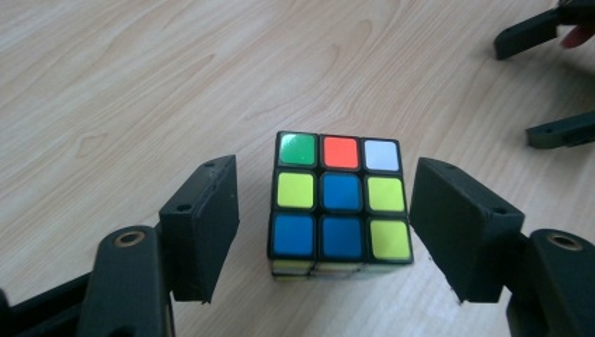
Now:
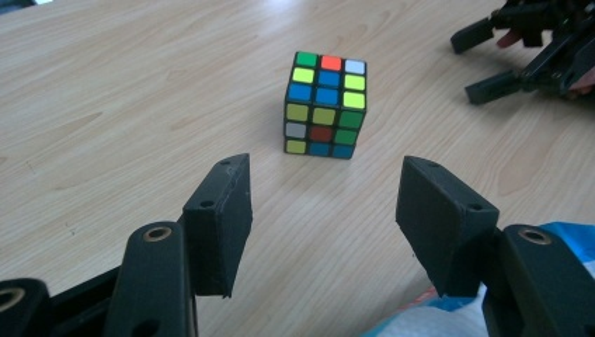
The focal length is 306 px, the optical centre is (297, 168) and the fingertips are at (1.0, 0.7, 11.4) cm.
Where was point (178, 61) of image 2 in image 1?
[95, 117]
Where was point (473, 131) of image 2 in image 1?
[539, 194]
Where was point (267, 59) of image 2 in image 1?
[232, 99]
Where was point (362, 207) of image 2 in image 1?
out of view
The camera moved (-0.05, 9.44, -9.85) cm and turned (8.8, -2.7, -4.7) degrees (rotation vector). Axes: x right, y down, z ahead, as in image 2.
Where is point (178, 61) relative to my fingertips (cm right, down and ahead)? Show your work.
In image 1: (95, 117)
Lens distortion: small
Without the rotation = (95, 117) rotated by (-8.8, 2.7, 4.7) degrees = (121, 150)
Parallax in y = 150 - 61 = 89 px
Pixels from centre = 150 - 168 = -18 px
Depth = (focal length · move down - pixels from centre · move ahead) / parallax = (306 · 9.44 - (-18) · (-9.85)) / 89 = (2888.64 - 177.3) / 89 = 2711.34 / 89 = 30.5 cm
Right of the camera ≈ -11.9 cm
Down from the camera ≈ -10.8 cm
From the fingertips = (right, down, depth) - fingertips = (-11.9, -10.8, 30.5) - (1.0, 0.7, 11.4) = (-12.9, -11.5, 19.1) cm
Would closing now pinch that exact spot? no
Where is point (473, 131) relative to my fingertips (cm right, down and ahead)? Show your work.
In image 1: (539, 194)
Lens distortion: small
Without the rotation = (539, 194) rotated by (-8.8, 2.7, 4.7) degrees = (566, 266)
Parallax in y = 266 - 131 = 135 px
Pixels from centre = 266 - 168 = 98 px
Depth = (focal length · move down - pixels from centre · move ahead) / parallax = (306 · 9.44 - 98 · (-9.85)) / 135 = (2888.64 - (-965.3)) / 135 = 3853.94 / 135 = 28.5 cm
Right of the camera ≈ 16.5 cm
Down from the camera ≈ -3.6 cm
From the fingertips = (right, down, depth) - fingertips = (16.5, -3.6, 28.5) - (1.0, 0.7, 11.4) = (15.5, -4.3, 17.1) cm
Would closing now pinch that exact spot? no
